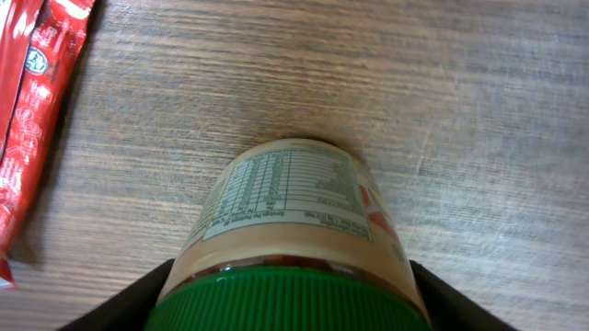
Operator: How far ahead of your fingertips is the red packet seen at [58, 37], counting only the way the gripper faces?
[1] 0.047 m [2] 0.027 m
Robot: [2]
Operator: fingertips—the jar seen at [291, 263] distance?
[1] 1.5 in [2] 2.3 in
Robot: [1]
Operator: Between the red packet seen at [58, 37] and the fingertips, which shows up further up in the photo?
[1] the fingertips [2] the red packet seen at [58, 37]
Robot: [2]
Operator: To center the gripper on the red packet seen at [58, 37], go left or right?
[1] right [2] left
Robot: [2]
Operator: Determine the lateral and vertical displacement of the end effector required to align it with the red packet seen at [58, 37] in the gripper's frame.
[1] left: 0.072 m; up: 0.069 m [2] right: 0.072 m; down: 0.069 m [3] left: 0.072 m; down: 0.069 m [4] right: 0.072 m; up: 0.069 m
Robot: [1]
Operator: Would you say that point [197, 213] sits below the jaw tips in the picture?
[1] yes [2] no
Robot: [2]
